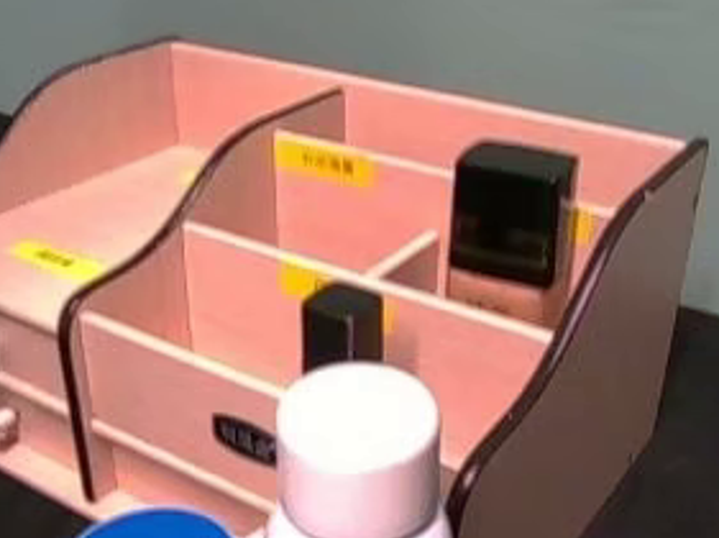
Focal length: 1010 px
1. what depth is the point at column 264, row 165 at
Give it in inches.
Around 17.0 in.
2. What's the depth of the point at column 106, row 436 in this frame? Give it in inches.
Somewhere near 14.8 in.
3. please estimate depth for the point at column 692, row 308
Give it in inches.
About 21.9 in from the camera.
